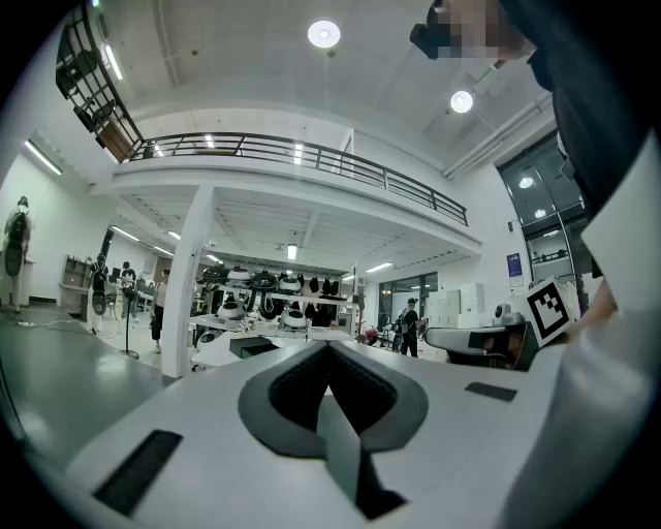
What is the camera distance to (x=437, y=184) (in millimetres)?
3329

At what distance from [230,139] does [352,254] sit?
3.883 meters

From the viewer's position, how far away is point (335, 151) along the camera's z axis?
2.398 meters

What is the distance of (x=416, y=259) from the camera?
14.440 ft

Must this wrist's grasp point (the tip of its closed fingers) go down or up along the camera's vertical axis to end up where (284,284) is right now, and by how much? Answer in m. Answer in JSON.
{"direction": "down", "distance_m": 0.174}

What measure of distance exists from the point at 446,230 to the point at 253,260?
331.0 cm

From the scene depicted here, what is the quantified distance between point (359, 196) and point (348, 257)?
2655 mm

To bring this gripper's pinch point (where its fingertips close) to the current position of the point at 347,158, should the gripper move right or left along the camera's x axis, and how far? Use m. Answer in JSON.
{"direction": "right", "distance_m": 0.350}

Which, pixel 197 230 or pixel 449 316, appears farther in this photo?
pixel 449 316

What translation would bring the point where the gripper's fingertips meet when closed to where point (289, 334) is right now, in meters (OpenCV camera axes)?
(-0.431, 0.707, 1.505)

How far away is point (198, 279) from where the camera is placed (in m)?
1.431

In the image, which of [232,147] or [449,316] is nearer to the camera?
[232,147]

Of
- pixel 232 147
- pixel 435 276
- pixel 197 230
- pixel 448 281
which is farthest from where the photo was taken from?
pixel 435 276

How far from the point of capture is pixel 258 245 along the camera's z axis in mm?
4166

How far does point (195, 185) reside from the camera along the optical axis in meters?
1.528

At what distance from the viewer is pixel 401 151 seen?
10.557 feet

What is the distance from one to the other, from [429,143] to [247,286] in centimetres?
479.9

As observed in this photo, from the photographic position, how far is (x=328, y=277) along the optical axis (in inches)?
99.64

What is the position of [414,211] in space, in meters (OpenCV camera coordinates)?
(1.386, -0.870, 2.237)

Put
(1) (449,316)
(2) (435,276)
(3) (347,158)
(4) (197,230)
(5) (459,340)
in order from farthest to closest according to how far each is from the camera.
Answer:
(2) (435,276)
(1) (449,316)
(3) (347,158)
(4) (197,230)
(5) (459,340)

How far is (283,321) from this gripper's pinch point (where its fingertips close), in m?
1.799

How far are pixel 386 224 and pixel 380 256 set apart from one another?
2178mm

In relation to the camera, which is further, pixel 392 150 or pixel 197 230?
pixel 392 150

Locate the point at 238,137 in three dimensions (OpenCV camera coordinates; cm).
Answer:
(-156.6, -222.7, 203.7)

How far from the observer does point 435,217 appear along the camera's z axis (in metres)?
2.327

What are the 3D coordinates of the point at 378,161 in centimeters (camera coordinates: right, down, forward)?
(108.7, -224.2, 291.2)

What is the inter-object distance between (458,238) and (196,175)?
4512 mm
